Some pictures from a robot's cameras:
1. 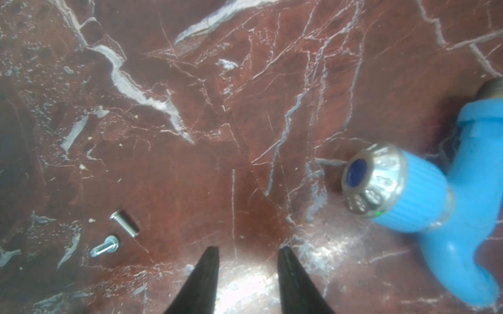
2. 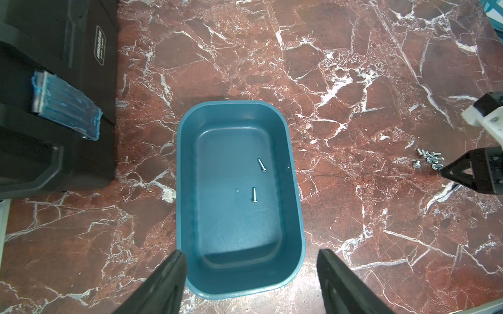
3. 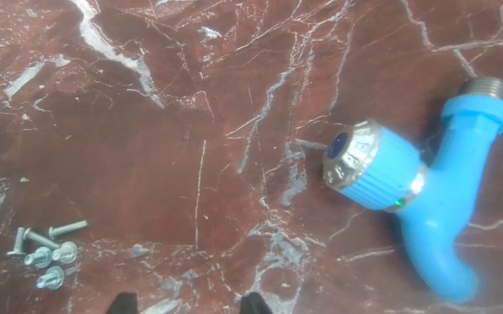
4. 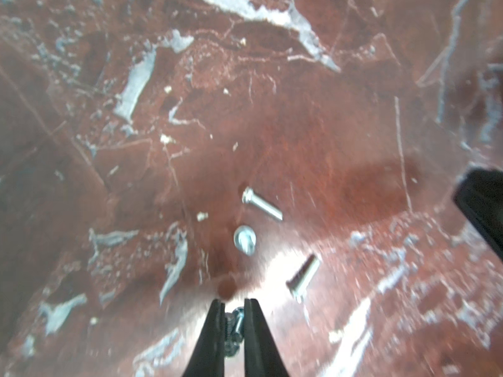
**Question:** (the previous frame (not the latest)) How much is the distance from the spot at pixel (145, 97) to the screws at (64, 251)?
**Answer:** ~10.2 cm

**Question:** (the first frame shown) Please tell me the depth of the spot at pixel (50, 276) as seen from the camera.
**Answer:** It's roughly 14.1 cm from the lens.

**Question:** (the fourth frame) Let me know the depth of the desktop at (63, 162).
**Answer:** It's 9.3 cm away.

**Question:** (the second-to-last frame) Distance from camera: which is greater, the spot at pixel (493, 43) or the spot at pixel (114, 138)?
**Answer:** It would be the spot at pixel (493, 43).

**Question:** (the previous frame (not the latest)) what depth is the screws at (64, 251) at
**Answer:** The depth is 15.4 cm.

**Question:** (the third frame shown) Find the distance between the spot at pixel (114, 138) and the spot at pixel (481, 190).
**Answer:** The distance is about 21.8 cm.

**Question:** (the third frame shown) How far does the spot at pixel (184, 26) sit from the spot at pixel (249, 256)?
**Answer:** Around 14.7 cm, point to point.

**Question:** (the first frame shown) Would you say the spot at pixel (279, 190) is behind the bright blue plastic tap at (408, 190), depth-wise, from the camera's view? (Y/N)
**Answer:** Y

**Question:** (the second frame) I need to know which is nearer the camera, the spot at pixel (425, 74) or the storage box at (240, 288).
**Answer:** That's the storage box at (240, 288).

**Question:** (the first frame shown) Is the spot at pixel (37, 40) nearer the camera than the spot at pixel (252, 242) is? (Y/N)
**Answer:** N

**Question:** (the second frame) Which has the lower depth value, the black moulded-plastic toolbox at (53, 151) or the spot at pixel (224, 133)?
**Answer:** The black moulded-plastic toolbox at (53, 151) is nearer the lens.

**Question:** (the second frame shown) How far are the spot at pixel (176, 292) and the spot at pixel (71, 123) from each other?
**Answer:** It comes to 21.7 cm.

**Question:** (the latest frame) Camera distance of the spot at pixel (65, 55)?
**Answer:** 8.9 cm from the camera.

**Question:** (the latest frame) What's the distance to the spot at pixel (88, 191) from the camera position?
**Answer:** Depth: 9.6 cm.

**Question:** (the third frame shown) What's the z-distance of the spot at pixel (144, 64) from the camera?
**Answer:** Around 18.5 cm.

